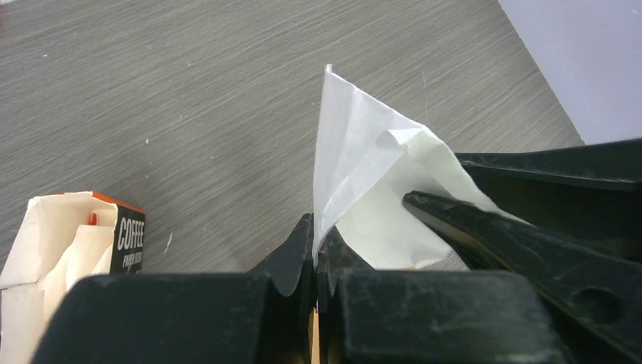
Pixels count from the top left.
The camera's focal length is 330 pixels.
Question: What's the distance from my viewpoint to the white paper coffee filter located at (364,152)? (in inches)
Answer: About 5 in from the camera.

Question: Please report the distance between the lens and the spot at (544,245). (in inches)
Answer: About 3 in from the camera.

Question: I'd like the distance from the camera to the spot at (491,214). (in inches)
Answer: The depth is 4 in.

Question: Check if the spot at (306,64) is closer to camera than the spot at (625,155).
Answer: No.

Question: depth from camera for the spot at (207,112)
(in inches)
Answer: Roughly 16 in.

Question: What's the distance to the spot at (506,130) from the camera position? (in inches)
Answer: Close to 22 in.

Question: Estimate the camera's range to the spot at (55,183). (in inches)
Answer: 14 in from the camera.

